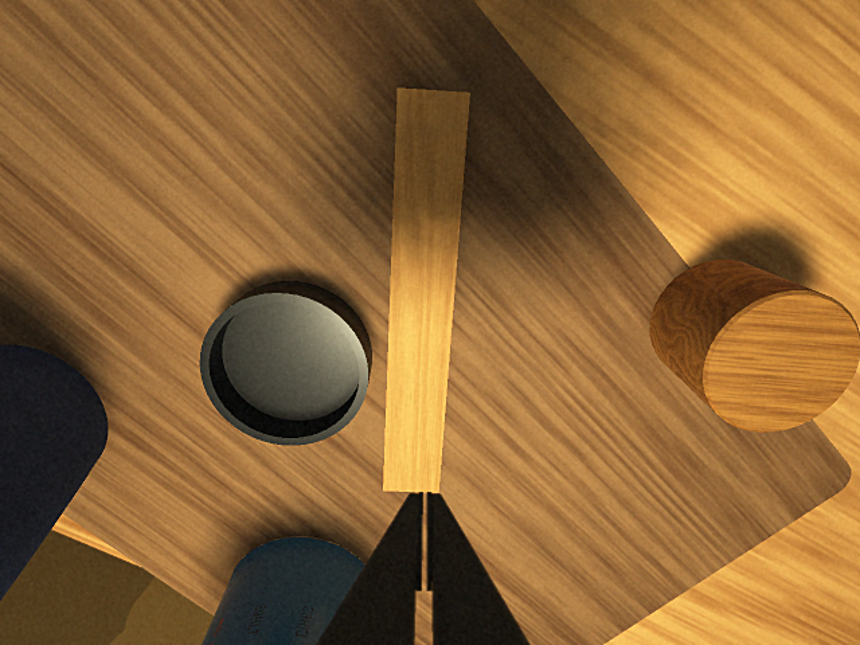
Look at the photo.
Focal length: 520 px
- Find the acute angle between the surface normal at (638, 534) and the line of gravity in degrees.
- 0 degrees
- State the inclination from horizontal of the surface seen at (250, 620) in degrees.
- 90 degrees
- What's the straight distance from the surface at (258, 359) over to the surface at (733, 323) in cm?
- 17.7 centimetres
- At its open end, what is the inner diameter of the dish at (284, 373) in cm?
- 5.9 centimetres
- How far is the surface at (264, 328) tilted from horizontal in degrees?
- 0 degrees
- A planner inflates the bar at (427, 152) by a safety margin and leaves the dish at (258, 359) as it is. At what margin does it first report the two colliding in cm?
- 0.7 centimetres
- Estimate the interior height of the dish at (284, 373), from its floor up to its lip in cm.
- 1.4 centimetres
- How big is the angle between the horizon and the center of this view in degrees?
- 70 degrees
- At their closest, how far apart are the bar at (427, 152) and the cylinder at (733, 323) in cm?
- 8.2 centimetres
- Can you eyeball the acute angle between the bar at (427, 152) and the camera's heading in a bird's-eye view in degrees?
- 5 degrees
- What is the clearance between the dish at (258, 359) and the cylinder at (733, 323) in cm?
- 11.7 centimetres
